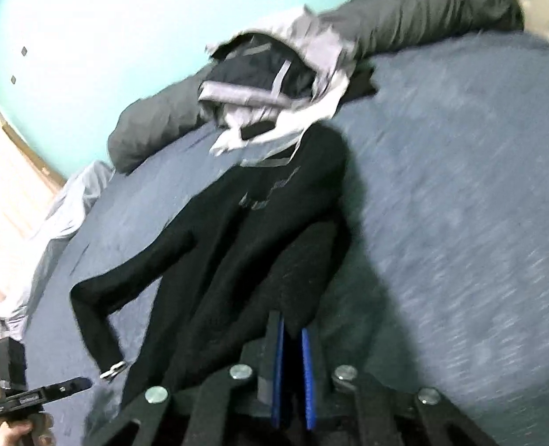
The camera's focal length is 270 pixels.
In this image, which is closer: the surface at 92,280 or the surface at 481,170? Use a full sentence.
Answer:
Of the surface at 92,280 and the surface at 481,170, the one in front from the camera's view is the surface at 481,170.
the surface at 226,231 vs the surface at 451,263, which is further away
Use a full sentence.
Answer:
Comparing how far the surface at 226,231 and the surface at 451,263 are from the camera, the farther is the surface at 226,231.
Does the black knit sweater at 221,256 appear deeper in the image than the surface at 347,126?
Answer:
No.
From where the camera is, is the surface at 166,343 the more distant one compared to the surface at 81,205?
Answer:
No.
